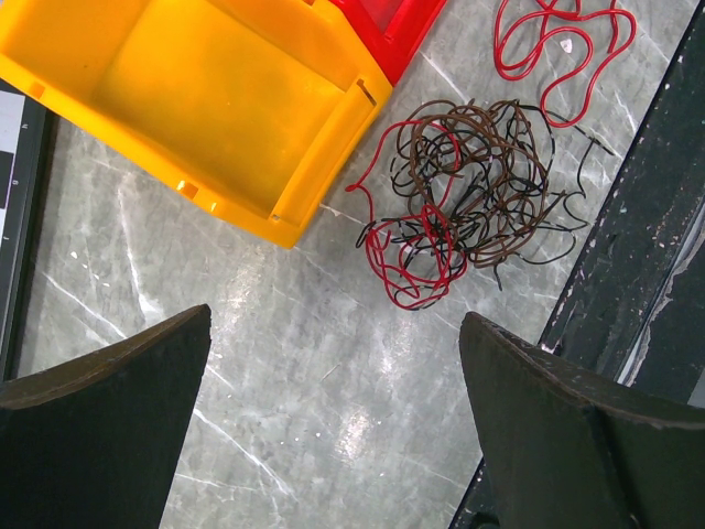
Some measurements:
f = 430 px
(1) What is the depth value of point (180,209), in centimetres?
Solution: about 29.3 centimetres
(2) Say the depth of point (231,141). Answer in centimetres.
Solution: about 29.0 centimetres
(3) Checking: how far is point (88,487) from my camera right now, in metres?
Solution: about 0.081 metres
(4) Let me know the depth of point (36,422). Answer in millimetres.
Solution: about 68 millimetres
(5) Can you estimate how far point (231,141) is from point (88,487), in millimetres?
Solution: about 246 millimetres
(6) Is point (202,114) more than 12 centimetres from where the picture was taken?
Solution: yes
